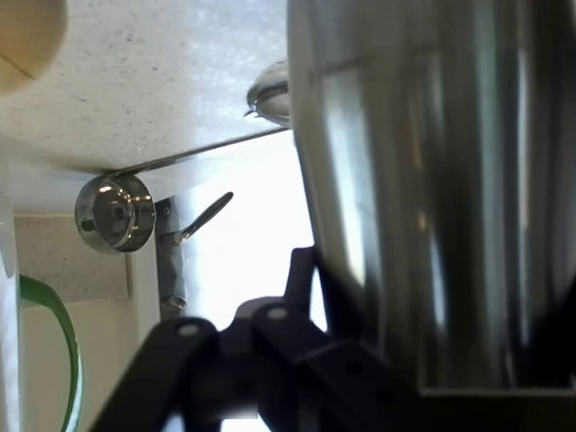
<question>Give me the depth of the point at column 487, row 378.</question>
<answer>I'd estimate 0.129 m.</answer>
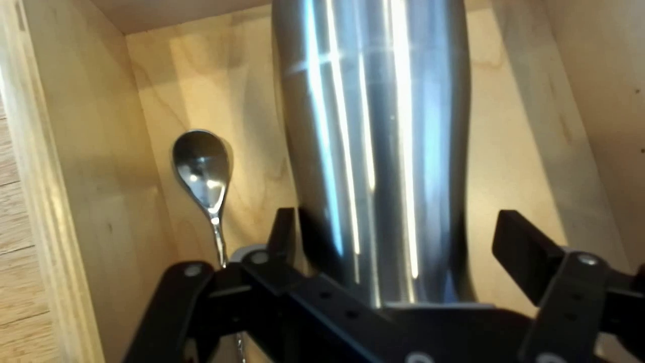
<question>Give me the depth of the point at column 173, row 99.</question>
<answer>I'd estimate 0.199 m.</answer>
